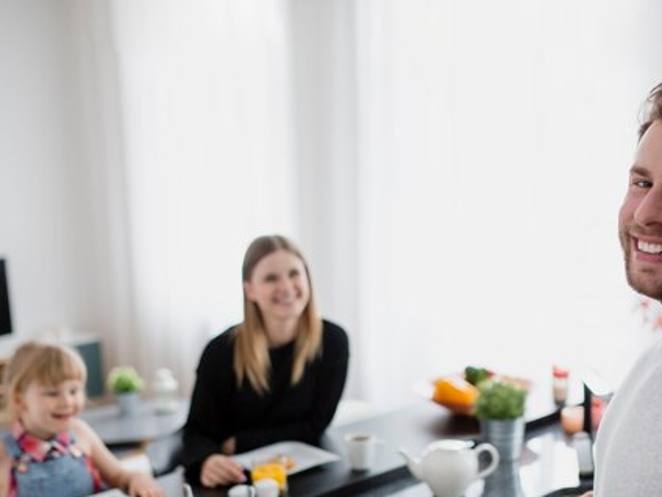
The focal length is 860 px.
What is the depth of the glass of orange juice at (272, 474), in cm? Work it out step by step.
Edges: (251, 475), (287, 475)
Actual size ≈ 8.9 cm
Apparent size = 287 - 251 = 36 px
Depth = focal length · actual size / apparent size = 860 · 8.9 / 36 = 212.6 cm
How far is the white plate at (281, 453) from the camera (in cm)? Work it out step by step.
Edges: (232, 457), (338, 457)
Actual size ≈ 28.9 cm
Apparent size = 338 - 232 = 106 px
Depth = focal length · actual size / apparent size = 860 · 28.9 / 106 = 234.5 cm
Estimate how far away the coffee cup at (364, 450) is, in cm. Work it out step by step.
Edges: (364, 433), (364, 471)
Actual size ≈ 9.8 cm
Apparent size = 471 - 433 = 38 px
Depth = focal length · actual size / apparent size = 860 · 9.8 / 38 = 221.8 cm
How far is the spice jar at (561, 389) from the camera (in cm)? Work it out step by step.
Edges: (559, 365), (559, 409)
Actual size ≈ 14.7 cm
Apparent size = 409 - 365 = 44 px
Depth = focal length · actual size / apparent size = 860 · 14.7 / 44 = 287.3 cm
